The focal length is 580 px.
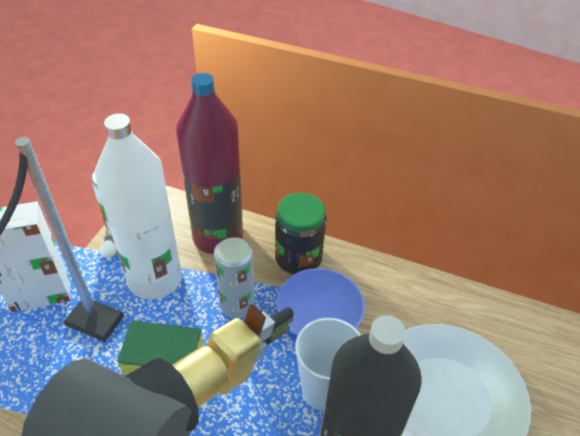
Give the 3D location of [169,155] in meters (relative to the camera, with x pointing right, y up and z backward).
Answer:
(-0.512, 0.265, -2.464)

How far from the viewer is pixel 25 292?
85.5 cm

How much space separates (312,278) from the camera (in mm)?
913

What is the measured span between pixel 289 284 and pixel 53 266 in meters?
0.348

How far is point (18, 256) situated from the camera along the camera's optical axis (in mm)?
798

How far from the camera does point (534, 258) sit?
3.948 feet

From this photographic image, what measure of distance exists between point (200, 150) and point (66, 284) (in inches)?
11.98

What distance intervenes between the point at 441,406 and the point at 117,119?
56.6cm

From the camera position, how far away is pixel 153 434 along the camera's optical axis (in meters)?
0.459

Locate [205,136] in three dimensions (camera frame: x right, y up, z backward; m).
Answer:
(-0.116, 0.111, -0.794)

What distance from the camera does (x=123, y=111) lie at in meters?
2.665

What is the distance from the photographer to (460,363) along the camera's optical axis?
0.839m

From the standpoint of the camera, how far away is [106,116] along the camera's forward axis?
2.638m

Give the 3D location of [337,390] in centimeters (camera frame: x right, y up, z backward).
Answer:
(4.5, -16.5, -55.9)

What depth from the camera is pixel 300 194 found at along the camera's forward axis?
2.961ft

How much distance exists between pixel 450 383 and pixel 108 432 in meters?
0.516
